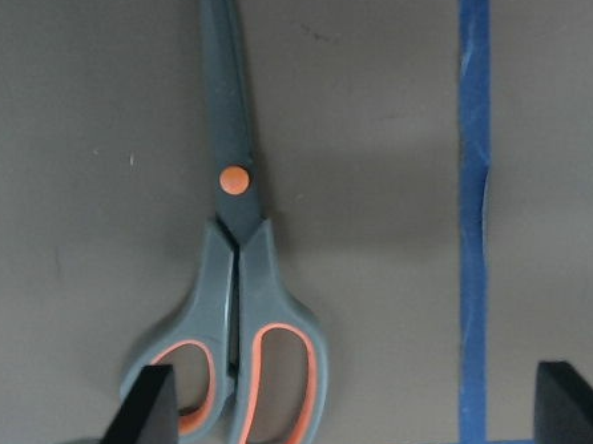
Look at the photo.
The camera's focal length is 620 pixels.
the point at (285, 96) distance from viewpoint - 22 cm
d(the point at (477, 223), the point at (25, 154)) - 17 cm
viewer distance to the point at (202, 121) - 23 cm
